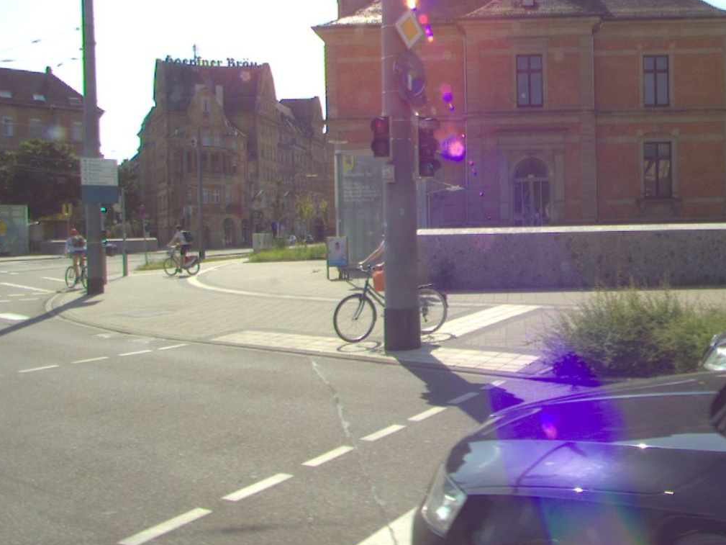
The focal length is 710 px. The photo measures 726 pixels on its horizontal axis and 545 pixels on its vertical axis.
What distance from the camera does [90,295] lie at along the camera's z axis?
21046 millimetres

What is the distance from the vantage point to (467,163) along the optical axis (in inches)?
1327

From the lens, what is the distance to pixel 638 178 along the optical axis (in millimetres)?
32143

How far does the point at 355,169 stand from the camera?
2595 cm

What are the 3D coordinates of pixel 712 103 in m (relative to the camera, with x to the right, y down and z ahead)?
(16.69, -7.76, 31.19)

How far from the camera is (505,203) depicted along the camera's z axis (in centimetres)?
3273

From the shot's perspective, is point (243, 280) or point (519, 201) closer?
point (243, 280)

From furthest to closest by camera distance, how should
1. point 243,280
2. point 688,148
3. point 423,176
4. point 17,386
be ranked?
point 688,148 → point 243,280 → point 423,176 → point 17,386

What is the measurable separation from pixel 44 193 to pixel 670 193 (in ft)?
230

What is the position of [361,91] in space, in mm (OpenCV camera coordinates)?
(34, -8487, 34723)

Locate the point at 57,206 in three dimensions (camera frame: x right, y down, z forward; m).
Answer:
(-30.75, -6.68, 79.60)

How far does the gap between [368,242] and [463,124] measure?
10.8 metres

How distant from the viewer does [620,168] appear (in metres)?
32.3

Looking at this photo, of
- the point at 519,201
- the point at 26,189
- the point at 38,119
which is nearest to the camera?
the point at 519,201

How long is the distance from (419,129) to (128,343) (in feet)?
19.6

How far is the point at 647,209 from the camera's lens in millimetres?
32145

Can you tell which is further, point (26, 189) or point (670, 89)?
point (26, 189)

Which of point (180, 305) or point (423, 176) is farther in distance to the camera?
point (180, 305)

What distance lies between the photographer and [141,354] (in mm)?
10820

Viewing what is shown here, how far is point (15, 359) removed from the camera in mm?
10745

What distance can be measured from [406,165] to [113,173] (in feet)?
48.1

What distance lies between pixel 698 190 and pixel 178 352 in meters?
28.2

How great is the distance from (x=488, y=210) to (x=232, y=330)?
22007 millimetres
